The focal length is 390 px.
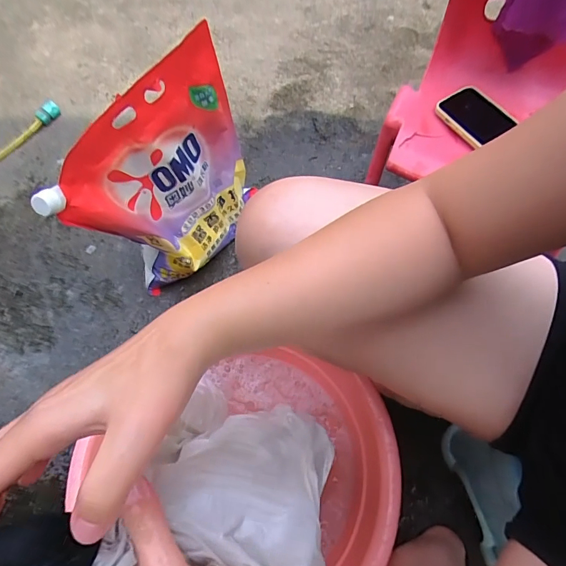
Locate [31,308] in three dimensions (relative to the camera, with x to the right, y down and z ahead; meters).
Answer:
(-0.505, 0.051, 0.782)

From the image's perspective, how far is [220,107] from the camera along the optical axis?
0.64m

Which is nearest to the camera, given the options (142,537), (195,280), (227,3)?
(142,537)

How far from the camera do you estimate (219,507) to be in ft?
0.75

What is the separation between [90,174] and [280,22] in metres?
0.80

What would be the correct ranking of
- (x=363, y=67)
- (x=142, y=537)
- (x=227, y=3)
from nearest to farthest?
(x=142, y=537) → (x=363, y=67) → (x=227, y=3)

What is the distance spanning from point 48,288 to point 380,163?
27.22 inches

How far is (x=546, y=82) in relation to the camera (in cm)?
56.5

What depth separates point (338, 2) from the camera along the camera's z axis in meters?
1.08

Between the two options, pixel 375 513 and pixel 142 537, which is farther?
pixel 375 513

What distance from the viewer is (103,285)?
31.65 inches

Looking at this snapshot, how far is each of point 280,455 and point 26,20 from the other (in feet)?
4.45

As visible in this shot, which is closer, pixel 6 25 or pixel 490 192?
pixel 490 192

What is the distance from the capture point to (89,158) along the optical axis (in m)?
0.52

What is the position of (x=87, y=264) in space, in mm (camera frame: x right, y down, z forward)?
(-412, -39, 821)

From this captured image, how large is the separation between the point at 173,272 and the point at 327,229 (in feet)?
1.75

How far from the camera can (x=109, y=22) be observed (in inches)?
42.56

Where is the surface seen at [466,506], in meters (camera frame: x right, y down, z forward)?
(0.283, 0.345, 0.599)

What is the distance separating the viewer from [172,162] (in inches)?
24.02

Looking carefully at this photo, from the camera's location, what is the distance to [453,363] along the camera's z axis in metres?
0.36

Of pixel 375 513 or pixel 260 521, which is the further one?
pixel 375 513

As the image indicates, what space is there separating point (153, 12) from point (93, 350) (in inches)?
37.23

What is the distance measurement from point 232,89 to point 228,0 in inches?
13.62
